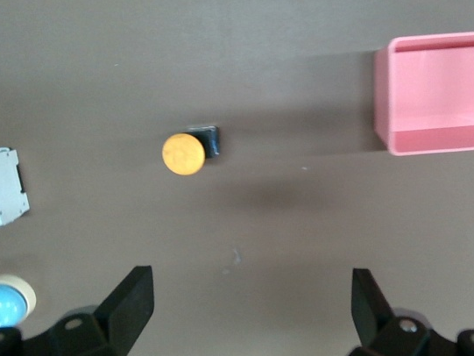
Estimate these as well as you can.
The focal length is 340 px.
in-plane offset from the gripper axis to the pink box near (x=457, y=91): Right 8.5 in and up 4.1 in.
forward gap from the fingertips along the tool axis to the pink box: 9.0 in.
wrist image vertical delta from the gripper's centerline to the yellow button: Up 1.8 in.
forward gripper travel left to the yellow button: 5.9 in.
